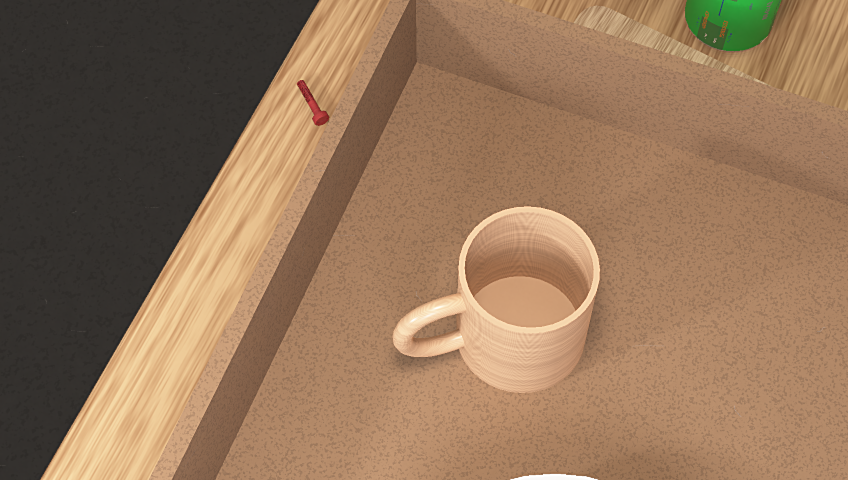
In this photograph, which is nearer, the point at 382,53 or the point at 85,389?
the point at 382,53

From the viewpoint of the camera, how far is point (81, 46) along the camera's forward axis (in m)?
1.74

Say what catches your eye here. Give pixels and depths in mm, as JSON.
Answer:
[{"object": "mug", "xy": [520, 290], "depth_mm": 812}]

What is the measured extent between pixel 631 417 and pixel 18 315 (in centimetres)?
96.0

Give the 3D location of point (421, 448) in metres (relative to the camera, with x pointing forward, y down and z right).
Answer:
(0.775, 0.108, -0.001)

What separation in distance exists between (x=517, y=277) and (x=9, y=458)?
0.86 metres

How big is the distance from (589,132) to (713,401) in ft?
0.57

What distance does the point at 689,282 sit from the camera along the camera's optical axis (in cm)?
81.8

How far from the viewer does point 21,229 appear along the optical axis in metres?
1.63

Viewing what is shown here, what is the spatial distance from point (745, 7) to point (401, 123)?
8.12 inches

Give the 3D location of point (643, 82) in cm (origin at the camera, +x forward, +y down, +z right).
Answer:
(81.5, -8.6, 11.9)

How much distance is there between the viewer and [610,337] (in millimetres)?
804

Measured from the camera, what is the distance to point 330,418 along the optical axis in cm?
78.3

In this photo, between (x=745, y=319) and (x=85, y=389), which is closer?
(x=745, y=319)

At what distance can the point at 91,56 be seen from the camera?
1.73m

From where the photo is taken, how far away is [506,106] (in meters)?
0.87

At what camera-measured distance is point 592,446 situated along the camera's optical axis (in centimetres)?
77.6

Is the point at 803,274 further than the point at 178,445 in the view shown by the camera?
Yes
